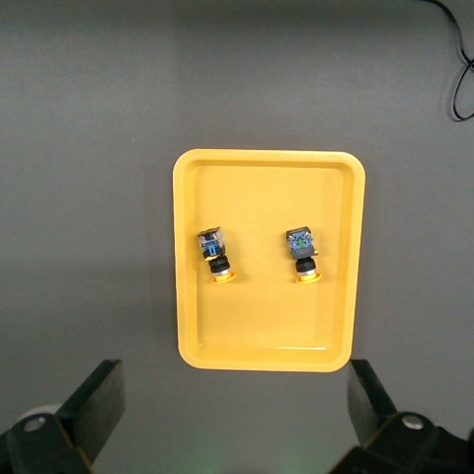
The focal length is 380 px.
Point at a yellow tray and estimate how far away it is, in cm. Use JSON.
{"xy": [261, 321], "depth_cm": 60.0}
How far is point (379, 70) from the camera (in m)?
0.514
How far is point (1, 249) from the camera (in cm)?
59.4
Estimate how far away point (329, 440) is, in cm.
64.5
